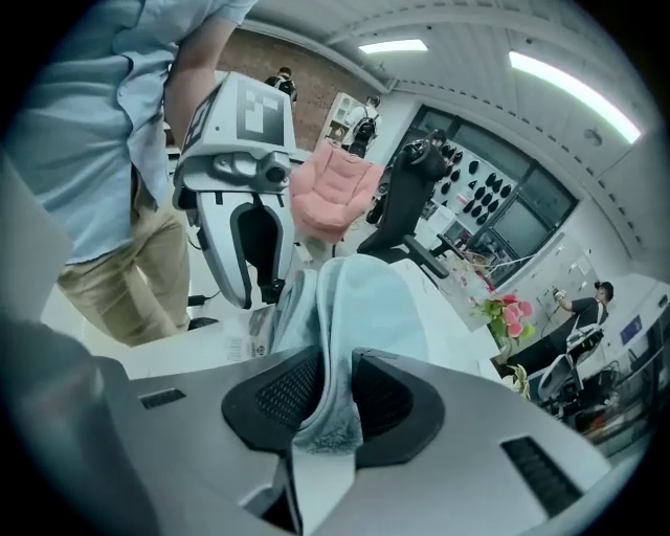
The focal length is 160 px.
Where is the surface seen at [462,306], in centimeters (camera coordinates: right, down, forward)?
(188.4, 52.7, 196.8)

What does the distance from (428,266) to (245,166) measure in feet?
2.024

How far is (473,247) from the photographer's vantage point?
2266 mm

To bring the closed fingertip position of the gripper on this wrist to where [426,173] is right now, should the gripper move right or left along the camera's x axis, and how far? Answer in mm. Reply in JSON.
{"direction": "right", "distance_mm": 495}

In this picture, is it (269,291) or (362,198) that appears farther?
(362,198)

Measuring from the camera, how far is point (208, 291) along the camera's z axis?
0.832 meters

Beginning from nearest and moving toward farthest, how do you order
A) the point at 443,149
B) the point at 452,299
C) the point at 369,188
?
the point at 369,188, the point at 452,299, the point at 443,149

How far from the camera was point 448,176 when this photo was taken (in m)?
2.412

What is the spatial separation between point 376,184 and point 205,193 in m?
1.449

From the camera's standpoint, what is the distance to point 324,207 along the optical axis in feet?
3.929

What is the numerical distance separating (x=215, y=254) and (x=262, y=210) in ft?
0.217

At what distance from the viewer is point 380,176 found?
1303 millimetres

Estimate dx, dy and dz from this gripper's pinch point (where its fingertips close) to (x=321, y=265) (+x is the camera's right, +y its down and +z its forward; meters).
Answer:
(-0.115, -0.101, 1.235)

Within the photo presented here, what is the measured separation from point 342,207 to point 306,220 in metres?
0.357

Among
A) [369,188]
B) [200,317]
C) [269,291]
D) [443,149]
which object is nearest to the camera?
[269,291]

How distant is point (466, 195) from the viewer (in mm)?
1867

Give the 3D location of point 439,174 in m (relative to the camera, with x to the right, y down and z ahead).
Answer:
(0.600, -0.565, 0.741)

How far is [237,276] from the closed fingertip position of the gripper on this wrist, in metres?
0.084

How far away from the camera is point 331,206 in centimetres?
125.5

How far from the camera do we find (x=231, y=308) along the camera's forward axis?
0.837 m

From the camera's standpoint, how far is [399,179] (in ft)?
2.192

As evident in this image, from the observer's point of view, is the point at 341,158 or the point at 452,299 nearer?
the point at 341,158

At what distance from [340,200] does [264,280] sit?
1.342 meters

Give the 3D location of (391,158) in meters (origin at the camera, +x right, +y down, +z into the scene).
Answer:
(1.208, -2.482, 2.952)

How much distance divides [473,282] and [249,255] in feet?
9.079

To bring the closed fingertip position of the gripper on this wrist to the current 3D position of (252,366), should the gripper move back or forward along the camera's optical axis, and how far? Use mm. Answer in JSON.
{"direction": "back", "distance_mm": 36}

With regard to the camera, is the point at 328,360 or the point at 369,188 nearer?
the point at 328,360
